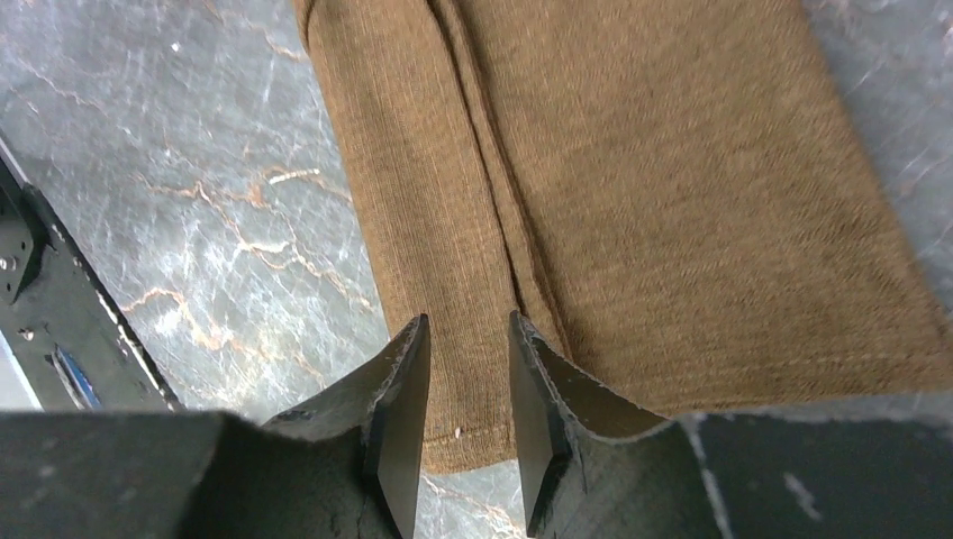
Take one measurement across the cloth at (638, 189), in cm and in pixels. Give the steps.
Real size ≈ 17.0 cm
Endpoints: (365, 237), (863, 151)
Apparent size = √((863 - 365)² + (237 - 151)²) = 505 px
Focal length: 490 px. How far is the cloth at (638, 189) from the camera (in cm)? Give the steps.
Depth = focal length · real size / apparent size = 490 · 17.0 / 505 = 16.5 cm
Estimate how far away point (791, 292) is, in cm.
14.4
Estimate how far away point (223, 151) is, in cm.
25.6
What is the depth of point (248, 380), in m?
0.256
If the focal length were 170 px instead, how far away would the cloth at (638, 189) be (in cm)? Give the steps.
Depth = focal length · real size / apparent size = 170 · 17.0 / 505 = 5.7 cm
